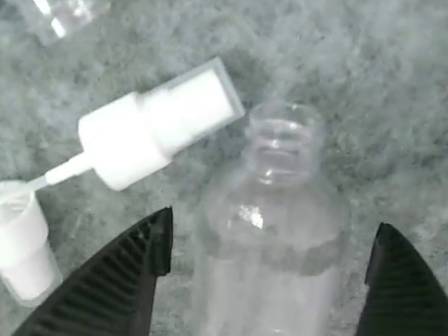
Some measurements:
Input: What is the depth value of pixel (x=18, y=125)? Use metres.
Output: Approximately 0.134m.
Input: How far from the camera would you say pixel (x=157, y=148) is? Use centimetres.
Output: Approximately 11.5cm.
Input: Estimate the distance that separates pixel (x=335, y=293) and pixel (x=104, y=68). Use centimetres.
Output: Approximately 11.5cm.
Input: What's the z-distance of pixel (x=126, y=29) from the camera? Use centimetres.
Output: Approximately 12.1cm.
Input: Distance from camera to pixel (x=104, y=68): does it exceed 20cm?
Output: No.
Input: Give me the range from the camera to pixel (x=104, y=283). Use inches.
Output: Approximately 4.0in.
